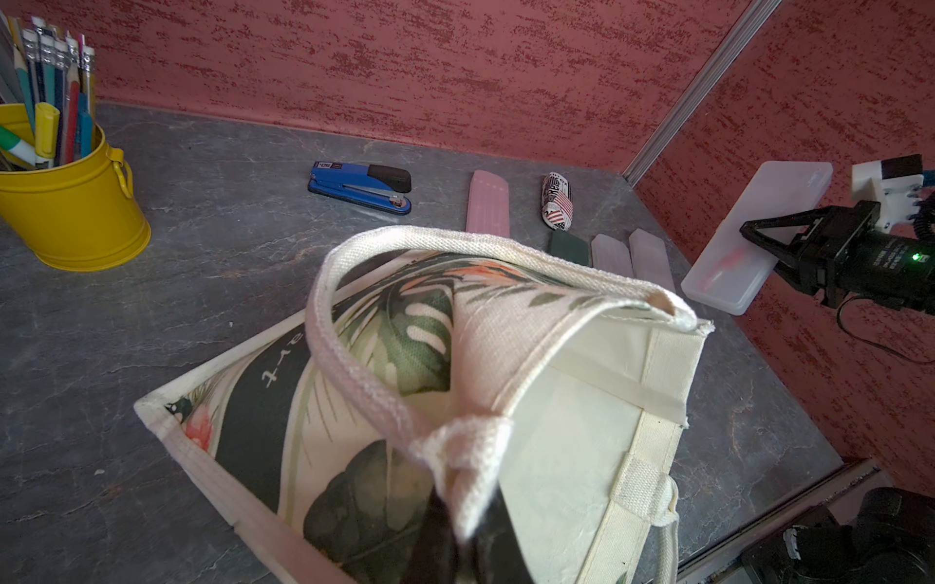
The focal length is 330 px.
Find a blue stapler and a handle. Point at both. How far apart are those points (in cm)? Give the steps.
Blue stapler: at (371, 185), depth ≈ 50.3 cm
Handle: at (115, 153), depth ≈ 31.2 cm
Difference in the image plane ≈ 19.4 cm
Depth difference = 50.3 − 31.2 = 19.1 cm
Distance = √(difference in the image plane² + depth difference²) = √(19.4² + 19.1²) = 27.2 cm
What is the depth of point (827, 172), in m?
0.40
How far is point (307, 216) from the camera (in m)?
0.47
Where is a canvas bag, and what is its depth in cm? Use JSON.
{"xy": [501, 361], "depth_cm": 8.6}
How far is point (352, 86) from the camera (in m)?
0.58
